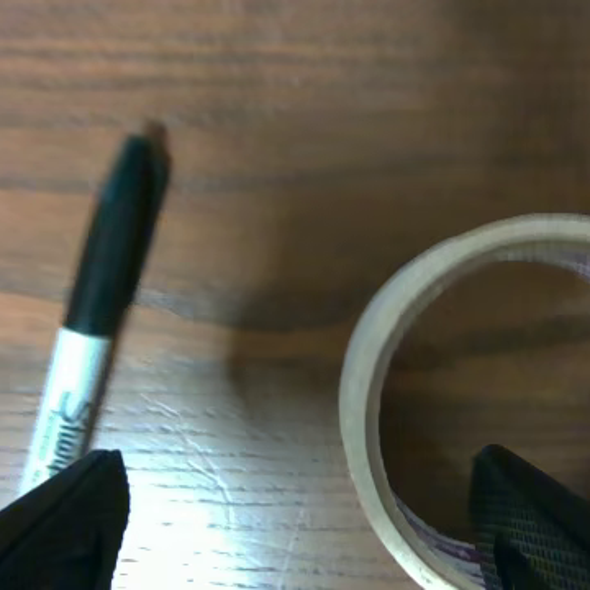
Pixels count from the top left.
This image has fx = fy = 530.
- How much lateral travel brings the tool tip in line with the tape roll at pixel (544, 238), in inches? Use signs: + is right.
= 2.1
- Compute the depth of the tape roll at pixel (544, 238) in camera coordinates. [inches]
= 4.5
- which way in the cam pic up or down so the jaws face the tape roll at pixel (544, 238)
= up
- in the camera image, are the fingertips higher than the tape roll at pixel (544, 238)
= no
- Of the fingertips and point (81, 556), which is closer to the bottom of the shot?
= point (81, 556)
